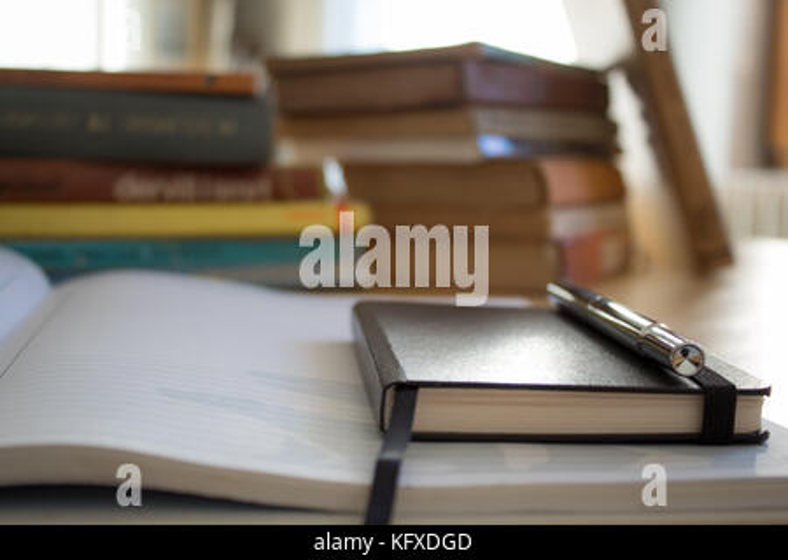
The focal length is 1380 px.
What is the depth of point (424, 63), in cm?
74.7
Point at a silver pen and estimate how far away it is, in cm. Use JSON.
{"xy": [629, 328], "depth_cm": 49.6}
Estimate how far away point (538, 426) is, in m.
0.466
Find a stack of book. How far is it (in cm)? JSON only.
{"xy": [468, 153], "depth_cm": 73.6}
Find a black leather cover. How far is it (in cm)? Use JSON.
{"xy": [512, 357], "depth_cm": 49.3}
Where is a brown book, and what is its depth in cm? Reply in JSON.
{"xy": [431, 83], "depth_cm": 74.4}
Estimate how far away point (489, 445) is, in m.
0.464
